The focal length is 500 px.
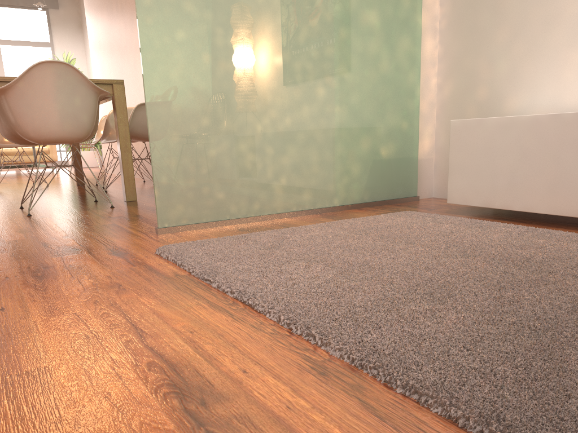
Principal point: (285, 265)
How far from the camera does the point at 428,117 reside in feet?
9.67

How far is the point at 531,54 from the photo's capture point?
7.93 ft

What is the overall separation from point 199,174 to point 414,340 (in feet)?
5.14

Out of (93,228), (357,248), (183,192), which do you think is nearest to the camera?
(357,248)

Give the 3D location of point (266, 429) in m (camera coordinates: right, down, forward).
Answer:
(-0.03, 0.22, 0.68)

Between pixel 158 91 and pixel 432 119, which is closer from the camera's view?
pixel 158 91

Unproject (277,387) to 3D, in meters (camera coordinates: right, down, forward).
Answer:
(-0.01, 0.20, 0.79)

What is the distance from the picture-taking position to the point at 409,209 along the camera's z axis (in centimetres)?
263

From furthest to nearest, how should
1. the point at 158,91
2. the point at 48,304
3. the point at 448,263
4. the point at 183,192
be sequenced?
1. the point at 183,192
2. the point at 158,91
3. the point at 448,263
4. the point at 48,304

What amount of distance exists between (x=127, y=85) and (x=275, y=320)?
5462mm

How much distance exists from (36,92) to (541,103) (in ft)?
8.82

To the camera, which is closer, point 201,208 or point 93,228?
point 201,208

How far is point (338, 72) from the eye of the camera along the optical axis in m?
2.51

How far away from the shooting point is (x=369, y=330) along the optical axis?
0.95m

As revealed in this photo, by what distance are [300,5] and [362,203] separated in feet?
3.37

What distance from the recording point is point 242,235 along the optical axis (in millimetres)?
1953

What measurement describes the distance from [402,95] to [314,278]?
181cm

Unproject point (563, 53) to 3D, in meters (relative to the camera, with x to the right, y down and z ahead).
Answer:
(1.28, -0.97, 2.29)

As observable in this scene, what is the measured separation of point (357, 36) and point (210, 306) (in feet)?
6.27

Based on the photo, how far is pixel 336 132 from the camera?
2.57 m

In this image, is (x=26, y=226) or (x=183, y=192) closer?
(x=183, y=192)

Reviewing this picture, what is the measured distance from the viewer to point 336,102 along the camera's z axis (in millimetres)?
2536

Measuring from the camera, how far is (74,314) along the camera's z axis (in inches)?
46.4
